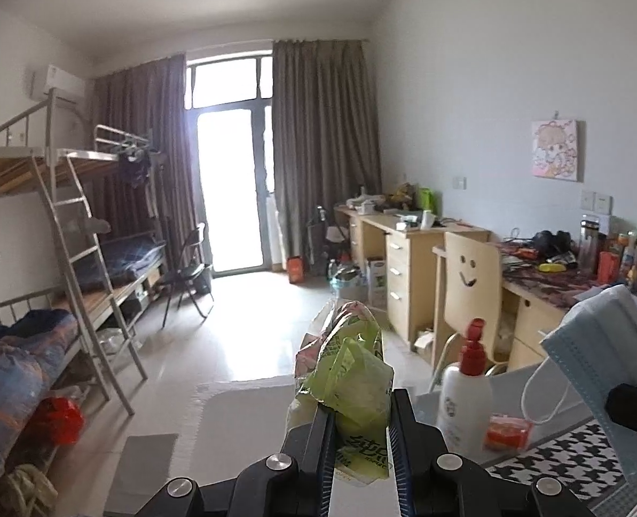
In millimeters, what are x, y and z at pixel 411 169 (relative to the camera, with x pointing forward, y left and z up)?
(2865, -826, 834)

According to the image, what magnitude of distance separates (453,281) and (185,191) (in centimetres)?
303.5

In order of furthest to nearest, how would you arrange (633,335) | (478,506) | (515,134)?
(515,134) > (633,335) > (478,506)

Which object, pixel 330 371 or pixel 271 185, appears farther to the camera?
pixel 271 185

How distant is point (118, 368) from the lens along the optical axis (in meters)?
1.952

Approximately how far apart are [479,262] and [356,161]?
9.332 feet

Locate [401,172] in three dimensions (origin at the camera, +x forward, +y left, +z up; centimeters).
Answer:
(311.9, -79.0, 87.0)

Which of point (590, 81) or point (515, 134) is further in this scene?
point (515, 134)

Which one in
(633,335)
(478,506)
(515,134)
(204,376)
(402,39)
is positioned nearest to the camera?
(478,506)

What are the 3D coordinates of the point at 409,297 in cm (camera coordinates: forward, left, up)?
(185.1, -52.6, -22.5)

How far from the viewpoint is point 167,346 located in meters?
2.261

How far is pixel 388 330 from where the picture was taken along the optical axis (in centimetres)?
224.2

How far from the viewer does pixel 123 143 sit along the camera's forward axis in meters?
2.329

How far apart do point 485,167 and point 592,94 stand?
91.9 centimetres

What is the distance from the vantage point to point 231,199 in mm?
3691

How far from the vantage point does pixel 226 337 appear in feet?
7.721

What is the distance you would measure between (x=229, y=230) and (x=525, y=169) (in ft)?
10.255

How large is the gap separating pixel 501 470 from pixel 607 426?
0.933 ft

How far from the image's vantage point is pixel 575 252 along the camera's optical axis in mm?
1071

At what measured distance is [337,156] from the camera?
142.57 inches

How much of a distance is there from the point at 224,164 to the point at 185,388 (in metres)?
2.620

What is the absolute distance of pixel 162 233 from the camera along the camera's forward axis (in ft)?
10.860

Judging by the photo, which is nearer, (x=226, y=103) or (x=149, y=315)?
(x=149, y=315)
